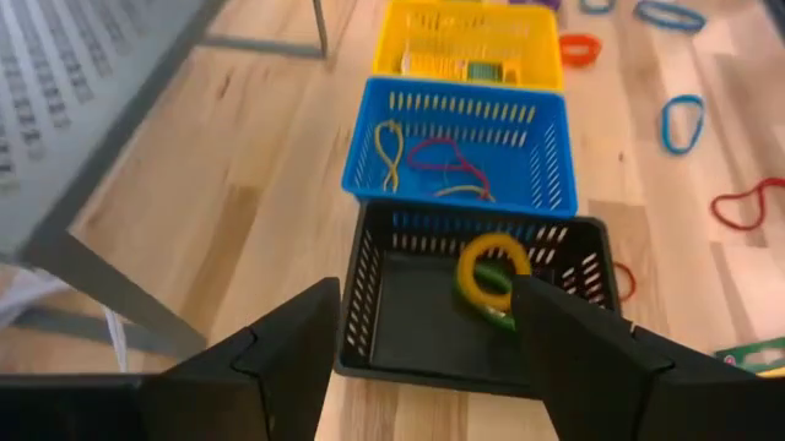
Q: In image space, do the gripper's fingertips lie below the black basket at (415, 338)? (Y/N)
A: N.
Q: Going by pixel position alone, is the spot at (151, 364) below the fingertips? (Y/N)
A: Y.
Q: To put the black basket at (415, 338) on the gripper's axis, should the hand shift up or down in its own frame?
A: Move the gripper down.
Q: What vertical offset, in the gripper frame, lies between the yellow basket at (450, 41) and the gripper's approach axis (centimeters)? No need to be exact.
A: The yellow basket at (450, 41) is 9 cm up.
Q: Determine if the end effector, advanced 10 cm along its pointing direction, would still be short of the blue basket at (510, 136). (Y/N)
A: Y
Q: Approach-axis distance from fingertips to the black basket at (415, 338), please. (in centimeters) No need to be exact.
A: The black basket at (415, 338) is 13 cm ahead.
